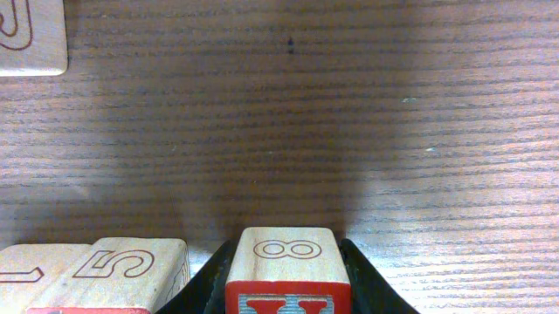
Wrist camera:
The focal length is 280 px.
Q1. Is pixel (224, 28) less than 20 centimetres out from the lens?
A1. yes

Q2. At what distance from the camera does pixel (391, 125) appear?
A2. about 9 centimetres

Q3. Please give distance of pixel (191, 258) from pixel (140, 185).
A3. about 3 centimetres

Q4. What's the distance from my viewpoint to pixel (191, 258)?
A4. about 10 centimetres

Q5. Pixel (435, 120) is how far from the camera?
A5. about 9 centimetres

